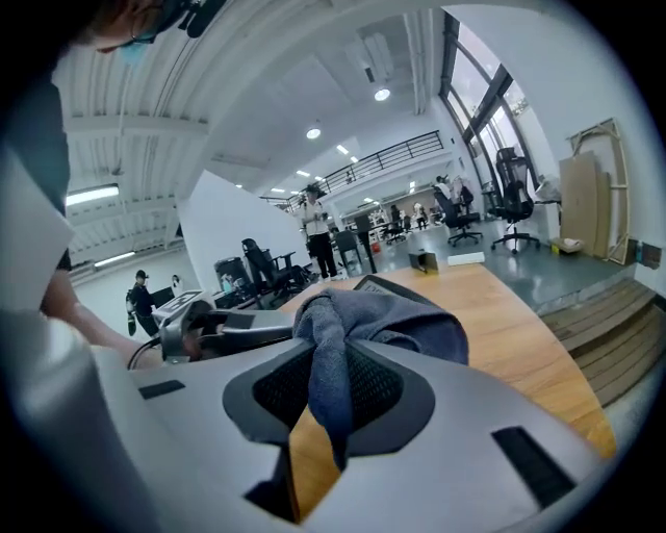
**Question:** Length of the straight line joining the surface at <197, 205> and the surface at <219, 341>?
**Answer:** roughly 379.6 centimeters

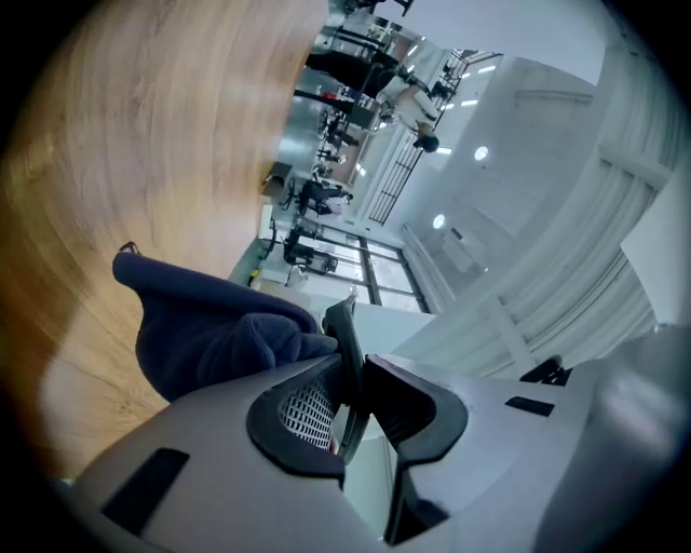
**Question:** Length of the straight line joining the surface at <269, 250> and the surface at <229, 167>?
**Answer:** roughly 248.3 centimeters

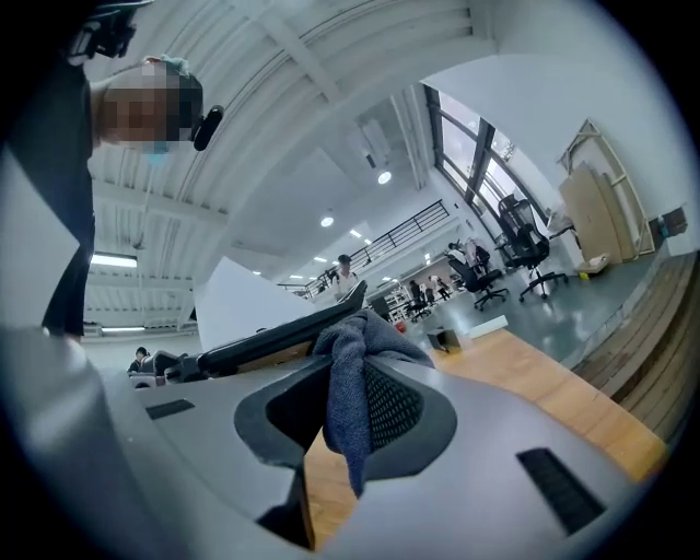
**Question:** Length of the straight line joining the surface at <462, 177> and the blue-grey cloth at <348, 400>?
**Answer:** roughly 579.1 centimeters

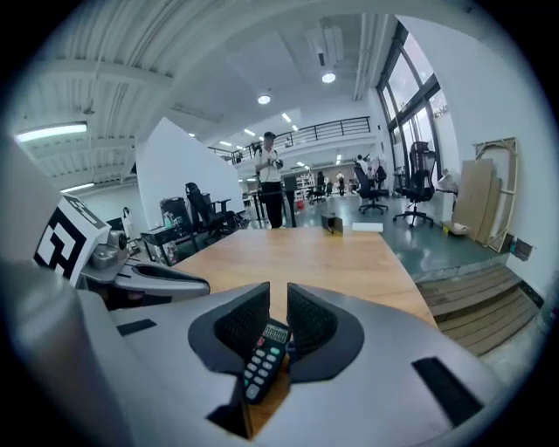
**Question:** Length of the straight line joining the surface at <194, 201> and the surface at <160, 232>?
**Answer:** roughly 85.0 centimeters

